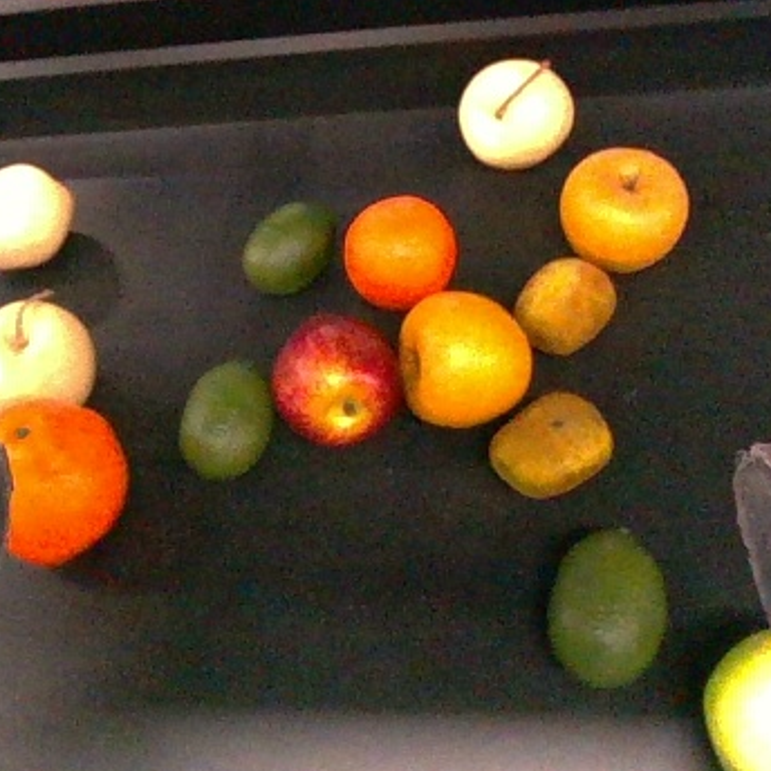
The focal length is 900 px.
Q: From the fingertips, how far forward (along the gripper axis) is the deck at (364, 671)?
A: About 247mm, forward only.
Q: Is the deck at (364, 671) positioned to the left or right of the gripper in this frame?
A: I'd say right.
